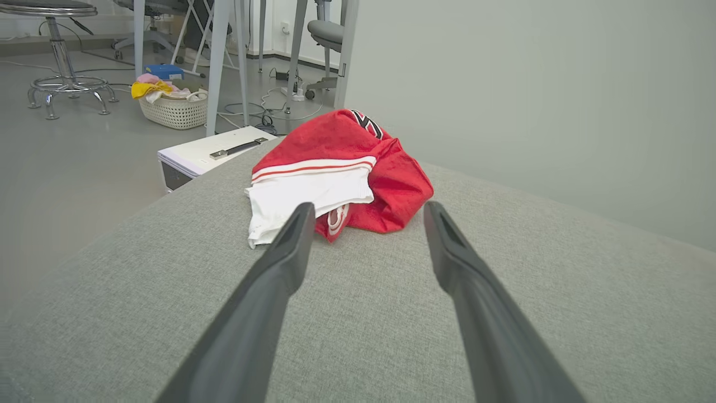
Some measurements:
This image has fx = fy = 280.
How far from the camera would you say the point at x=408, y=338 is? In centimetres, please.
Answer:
21.4
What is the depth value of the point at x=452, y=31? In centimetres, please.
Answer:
59.7
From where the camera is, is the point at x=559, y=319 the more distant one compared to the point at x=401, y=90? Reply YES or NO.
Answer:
NO
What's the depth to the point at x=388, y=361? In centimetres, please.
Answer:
19.9
